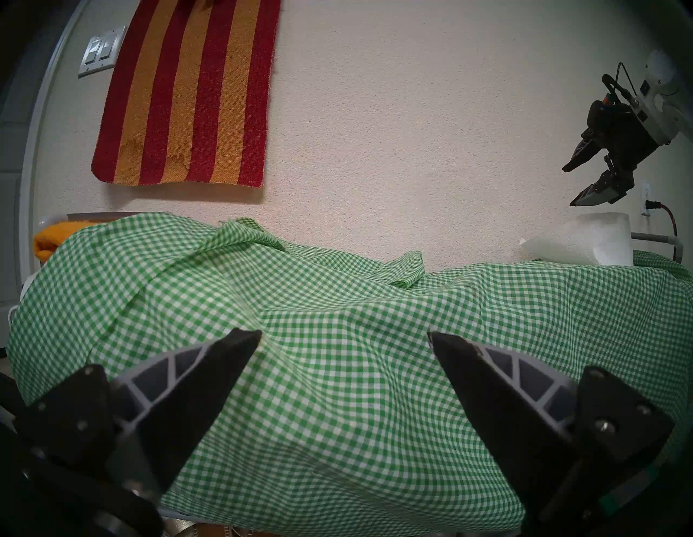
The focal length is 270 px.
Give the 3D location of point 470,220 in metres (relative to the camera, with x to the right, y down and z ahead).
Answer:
(0.271, -0.099, 0.549)

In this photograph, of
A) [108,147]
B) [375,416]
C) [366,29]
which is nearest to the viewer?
[375,416]

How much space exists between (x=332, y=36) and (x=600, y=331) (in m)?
0.635

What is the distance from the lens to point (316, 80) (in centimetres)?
47.4

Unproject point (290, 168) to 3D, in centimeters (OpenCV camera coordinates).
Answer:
(-10.2, -18.7, 49.1)

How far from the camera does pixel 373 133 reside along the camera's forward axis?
0.500 meters

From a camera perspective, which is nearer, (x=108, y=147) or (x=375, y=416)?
(x=375, y=416)

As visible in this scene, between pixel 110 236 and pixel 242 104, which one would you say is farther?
pixel 242 104

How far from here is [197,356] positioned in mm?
82

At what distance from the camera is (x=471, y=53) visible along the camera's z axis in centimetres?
50.1

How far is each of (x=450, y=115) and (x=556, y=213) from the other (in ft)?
1.159

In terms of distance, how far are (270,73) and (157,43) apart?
10.29 inches

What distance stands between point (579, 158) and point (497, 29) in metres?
0.406

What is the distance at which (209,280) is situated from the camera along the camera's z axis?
0.528ft

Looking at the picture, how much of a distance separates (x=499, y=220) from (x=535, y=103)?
0.308 meters

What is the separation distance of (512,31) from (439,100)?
12.72 inches

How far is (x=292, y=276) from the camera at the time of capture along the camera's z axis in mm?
231

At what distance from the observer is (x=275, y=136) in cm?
47.9

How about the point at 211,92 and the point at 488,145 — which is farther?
the point at 488,145

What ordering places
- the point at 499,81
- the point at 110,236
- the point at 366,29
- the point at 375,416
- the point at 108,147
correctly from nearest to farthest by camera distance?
the point at 375,416, the point at 110,236, the point at 108,147, the point at 366,29, the point at 499,81

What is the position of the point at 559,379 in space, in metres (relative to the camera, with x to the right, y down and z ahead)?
(0.060, 0.031, 0.064)

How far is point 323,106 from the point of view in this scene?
0.483 m

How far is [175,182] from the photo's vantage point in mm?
455
